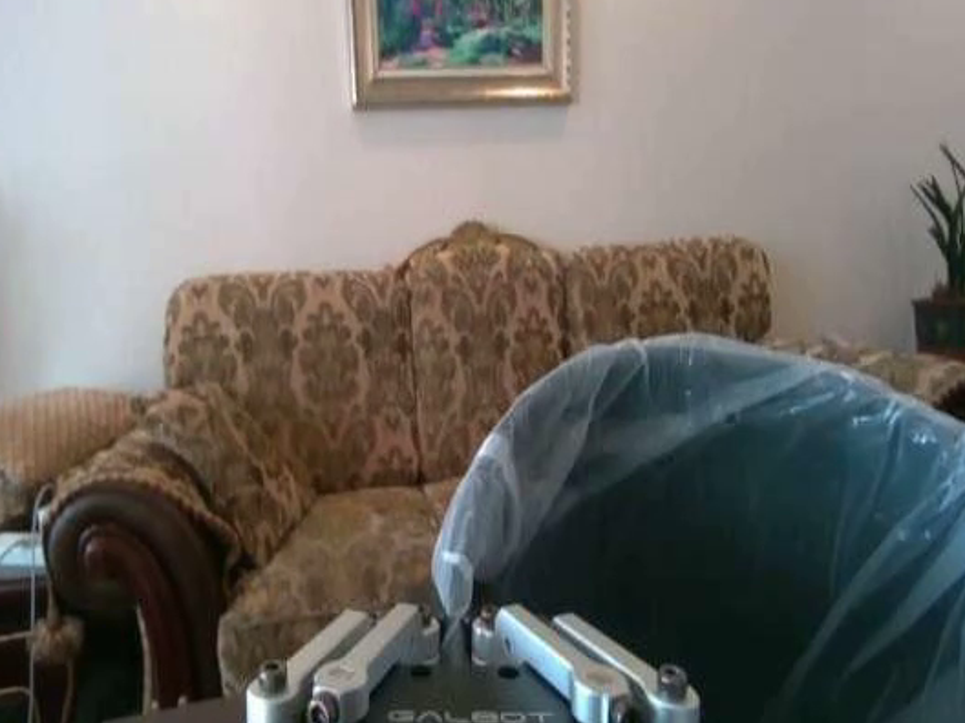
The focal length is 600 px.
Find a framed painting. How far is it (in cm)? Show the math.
Pixel: (452, 30)
Edge pixels: (351, 31), (571, 31)
Apparent size = 571 - 351 = 220 px
Physical size ≈ 78.8 cm
Depth = focal length · physical size / apparent size = 600 · 78.8 / 220 = 214.9 cm
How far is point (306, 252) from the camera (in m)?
2.078
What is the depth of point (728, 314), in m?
2.008
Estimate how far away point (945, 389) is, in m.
1.426
